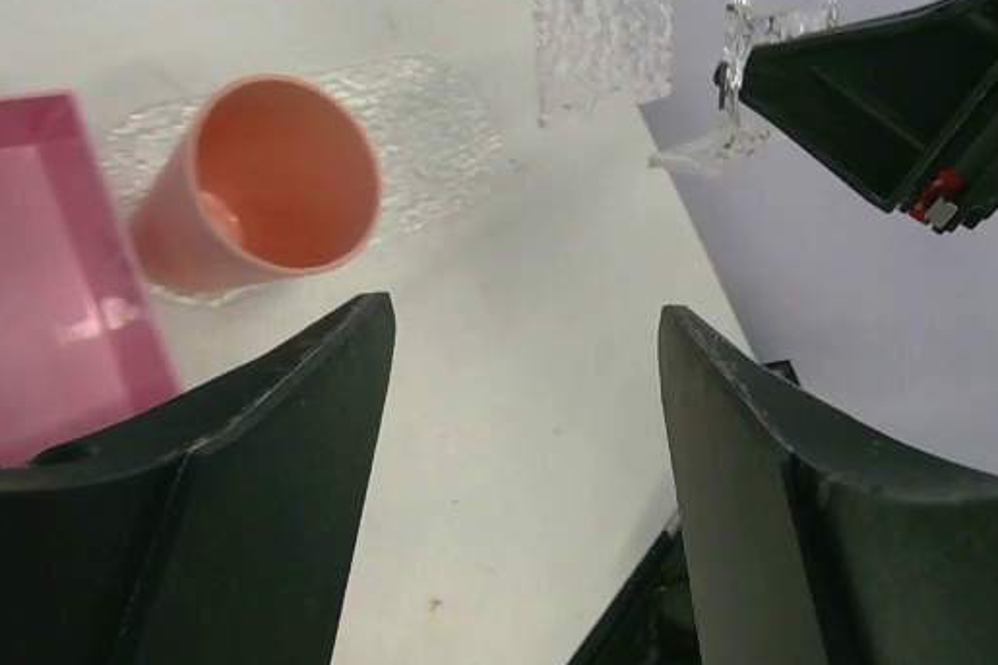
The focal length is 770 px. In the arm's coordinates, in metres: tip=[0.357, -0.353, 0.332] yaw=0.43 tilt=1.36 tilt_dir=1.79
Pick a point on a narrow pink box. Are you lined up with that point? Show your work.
Narrow pink box: pixel (55, 351)
Spot straight below the gripper: (94, 441)
Gap right in the picture ≈ -0.026 m
Gap up in the picture ≈ 0.038 m
Picture right, in the arm's axes = (cos(yaw), sin(yaw)) = (cos(0.43), sin(0.43)) = (0.909, 0.417)
Picture up, in the arm's axes = (-sin(yaw), cos(yaw)) = (-0.417, 0.909)
Move = gap right * picture right + gap up * picture up = -0.026 * (0.909, 0.417) + 0.038 * (-0.417, 0.909) = (-0.039, 0.024) m
New position = tip + move = (0.357, -0.353) + (-0.039, 0.024) = (0.318, -0.329) m
Distance to move = sqrt((-0.039)^2 + 0.024^2) = 0.046 m
Lined up (within 0.02 m)? 0.046 >= 0.02, so no
